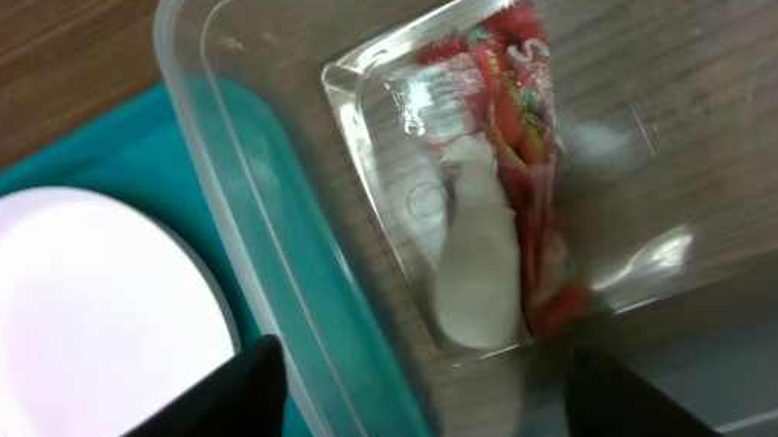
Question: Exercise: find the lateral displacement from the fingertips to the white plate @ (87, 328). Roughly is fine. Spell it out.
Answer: seven inches left

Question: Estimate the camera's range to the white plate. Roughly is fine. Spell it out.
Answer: ten inches

